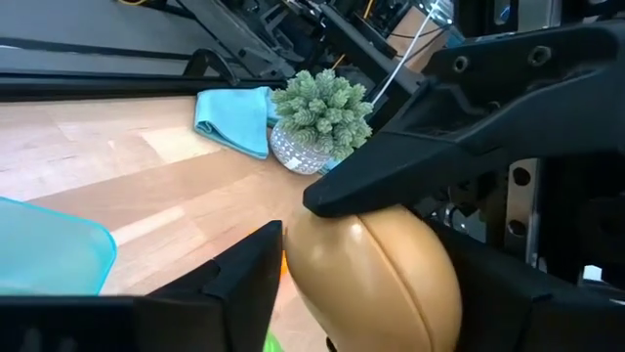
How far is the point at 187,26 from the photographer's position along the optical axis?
8.613 ft

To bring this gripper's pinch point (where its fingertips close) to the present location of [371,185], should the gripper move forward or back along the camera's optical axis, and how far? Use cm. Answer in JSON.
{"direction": "back", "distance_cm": 3.5}

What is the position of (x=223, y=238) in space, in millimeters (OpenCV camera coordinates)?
(-89, 57, 306)

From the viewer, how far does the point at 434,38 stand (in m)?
0.99

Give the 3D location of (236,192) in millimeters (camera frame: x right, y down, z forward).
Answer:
(-90, 15, 361)

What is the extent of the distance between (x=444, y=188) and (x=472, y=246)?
0.02 m

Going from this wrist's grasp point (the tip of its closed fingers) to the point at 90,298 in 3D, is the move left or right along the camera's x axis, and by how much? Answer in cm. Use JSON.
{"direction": "left", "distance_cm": 3.6}

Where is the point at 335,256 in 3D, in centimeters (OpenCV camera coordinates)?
(0.5, 1.8, 7.3)

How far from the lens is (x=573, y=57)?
0.271ft

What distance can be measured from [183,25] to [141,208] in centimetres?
282.7

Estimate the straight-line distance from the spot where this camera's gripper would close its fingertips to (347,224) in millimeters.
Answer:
36

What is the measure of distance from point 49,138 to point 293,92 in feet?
0.87

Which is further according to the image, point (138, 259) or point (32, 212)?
point (138, 259)

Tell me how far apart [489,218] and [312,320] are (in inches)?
8.99

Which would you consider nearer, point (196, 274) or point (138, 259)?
point (196, 274)

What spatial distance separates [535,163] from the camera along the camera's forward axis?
103 mm

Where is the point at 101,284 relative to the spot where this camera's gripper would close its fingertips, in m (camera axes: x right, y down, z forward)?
(-0.118, 0.034, 0.048)

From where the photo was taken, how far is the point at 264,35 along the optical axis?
335.7cm

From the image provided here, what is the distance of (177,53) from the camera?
87.96 inches

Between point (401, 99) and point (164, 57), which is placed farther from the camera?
point (164, 57)

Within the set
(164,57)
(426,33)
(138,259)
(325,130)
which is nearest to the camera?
(138,259)

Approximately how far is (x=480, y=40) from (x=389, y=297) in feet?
0.33

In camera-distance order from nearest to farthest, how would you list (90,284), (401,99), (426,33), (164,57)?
(90,284) < (401,99) < (426,33) < (164,57)

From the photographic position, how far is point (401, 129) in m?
0.09

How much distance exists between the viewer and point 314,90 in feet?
1.31

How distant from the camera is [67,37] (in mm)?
1640

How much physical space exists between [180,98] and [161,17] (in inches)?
100.94
